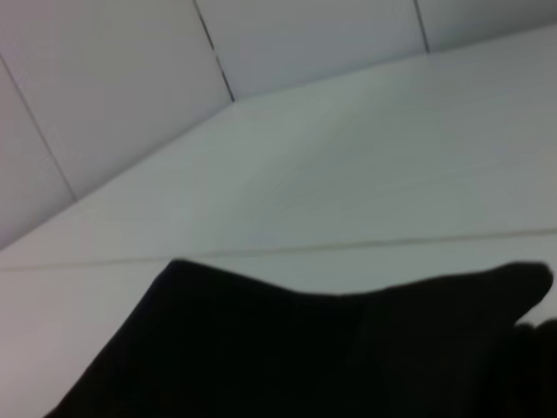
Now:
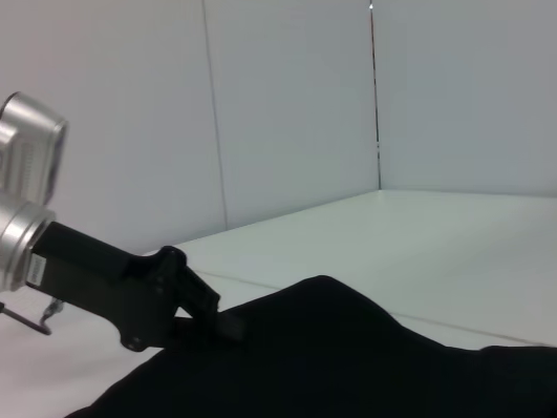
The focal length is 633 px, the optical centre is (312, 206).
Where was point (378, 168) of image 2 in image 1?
[224, 79]
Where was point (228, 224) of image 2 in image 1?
[74, 192]
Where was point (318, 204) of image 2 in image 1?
[171, 137]
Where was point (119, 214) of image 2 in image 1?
out of view
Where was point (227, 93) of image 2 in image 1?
[15, 48]
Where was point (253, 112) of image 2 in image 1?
[56, 60]
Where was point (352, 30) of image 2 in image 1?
out of view
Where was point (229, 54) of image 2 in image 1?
[0, 1]
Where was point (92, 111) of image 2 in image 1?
out of view
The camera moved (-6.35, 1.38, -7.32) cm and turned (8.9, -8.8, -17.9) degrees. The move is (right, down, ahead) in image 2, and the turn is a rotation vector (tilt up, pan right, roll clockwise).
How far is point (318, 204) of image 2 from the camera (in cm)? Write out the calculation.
In image 1: (171, 137)
Lens distortion: small
With the camera's turn undone = (171, 137) rotated by (-8.9, 8.8, 17.9) degrees = (282, 211)
Disparity in x = 282 - 318 = -36 px
Pixels from centre = 282 - 312 = -30 px
Depth = (focal length × move right - pixels from centre × move ahead) / disparity = (633 × (-6.35) - (-30) × (-7.32)) / (-36) = (-4019.55 - 219.6) / (-36) = -4239.15 / (-36) = 117.8 cm
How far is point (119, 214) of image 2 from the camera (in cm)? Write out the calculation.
In image 1: out of view, so can't triangulate
Depth ≈ 90.6 cm
